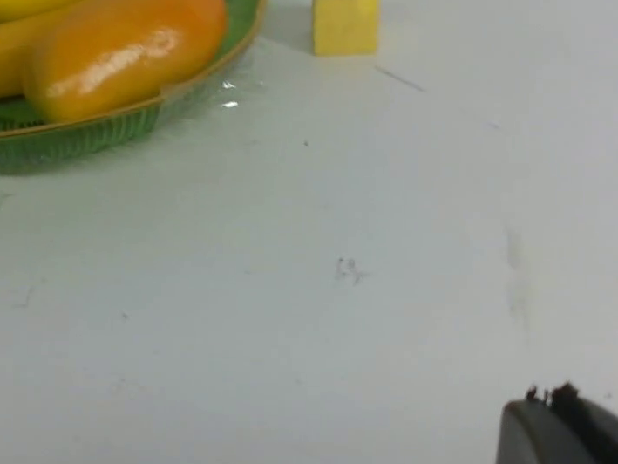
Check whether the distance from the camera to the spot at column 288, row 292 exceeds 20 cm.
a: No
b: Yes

b

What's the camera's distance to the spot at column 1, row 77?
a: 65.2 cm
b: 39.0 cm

b

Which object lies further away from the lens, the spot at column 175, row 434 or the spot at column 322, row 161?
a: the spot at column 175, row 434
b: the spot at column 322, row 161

b

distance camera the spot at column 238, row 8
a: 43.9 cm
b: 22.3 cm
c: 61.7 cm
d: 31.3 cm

a

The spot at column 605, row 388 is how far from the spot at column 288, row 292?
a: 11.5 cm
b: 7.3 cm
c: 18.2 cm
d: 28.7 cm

a

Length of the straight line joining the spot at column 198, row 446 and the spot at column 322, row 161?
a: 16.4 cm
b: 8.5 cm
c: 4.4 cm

a

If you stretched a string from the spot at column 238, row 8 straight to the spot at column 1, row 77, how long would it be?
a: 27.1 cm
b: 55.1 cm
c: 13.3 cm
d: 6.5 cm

c

